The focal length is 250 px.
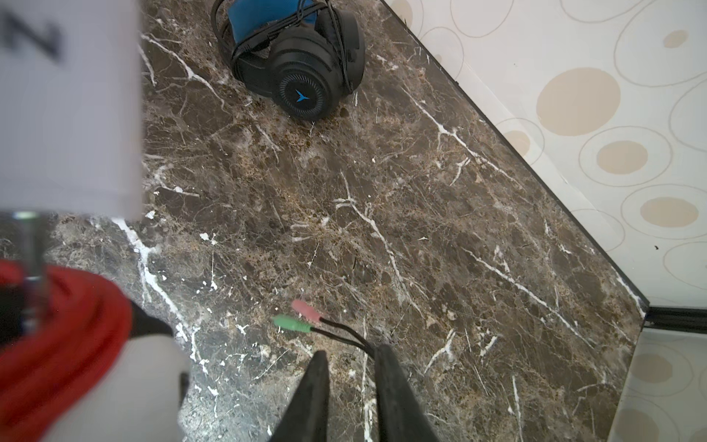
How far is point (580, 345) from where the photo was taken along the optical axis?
15.97 inches

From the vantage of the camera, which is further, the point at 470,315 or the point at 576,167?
the point at 576,167

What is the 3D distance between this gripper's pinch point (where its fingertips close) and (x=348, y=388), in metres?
0.250

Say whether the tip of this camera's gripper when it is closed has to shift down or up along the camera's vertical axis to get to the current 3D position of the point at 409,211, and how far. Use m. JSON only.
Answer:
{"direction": "up", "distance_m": 0.058}

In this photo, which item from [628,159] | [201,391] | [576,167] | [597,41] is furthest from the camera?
[576,167]

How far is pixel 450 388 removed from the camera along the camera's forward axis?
1.090ft

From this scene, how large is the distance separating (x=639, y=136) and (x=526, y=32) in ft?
0.737

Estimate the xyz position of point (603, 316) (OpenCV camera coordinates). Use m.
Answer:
(0.438, 0.163, 0.433)

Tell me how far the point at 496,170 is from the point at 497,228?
0.338ft

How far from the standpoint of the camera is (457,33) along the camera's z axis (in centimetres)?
45.9

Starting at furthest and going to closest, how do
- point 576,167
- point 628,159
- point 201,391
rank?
point 576,167 → point 628,159 → point 201,391

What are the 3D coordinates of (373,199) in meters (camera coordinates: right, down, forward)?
(0.031, -0.026, 0.371)

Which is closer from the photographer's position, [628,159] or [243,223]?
[243,223]

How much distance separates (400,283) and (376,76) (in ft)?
1.066

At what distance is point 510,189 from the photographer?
0.447m

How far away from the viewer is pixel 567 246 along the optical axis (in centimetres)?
45.1

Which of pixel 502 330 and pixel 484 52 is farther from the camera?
pixel 484 52

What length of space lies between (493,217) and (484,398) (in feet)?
0.835

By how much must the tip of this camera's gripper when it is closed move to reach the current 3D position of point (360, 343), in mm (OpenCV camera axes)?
(10, 98, 219)

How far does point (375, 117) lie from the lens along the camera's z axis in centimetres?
40.8

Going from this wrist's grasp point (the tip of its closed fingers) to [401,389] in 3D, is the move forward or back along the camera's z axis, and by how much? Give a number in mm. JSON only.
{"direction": "back", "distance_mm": 24}

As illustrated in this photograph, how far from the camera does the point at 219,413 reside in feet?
0.861

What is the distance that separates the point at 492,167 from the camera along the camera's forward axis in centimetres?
44.8

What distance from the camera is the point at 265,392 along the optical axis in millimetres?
277

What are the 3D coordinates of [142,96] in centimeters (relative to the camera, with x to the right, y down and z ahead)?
(-27.0, -14.6, 31.9)

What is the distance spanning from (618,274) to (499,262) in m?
0.274

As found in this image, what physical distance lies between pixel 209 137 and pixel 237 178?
0.212 ft
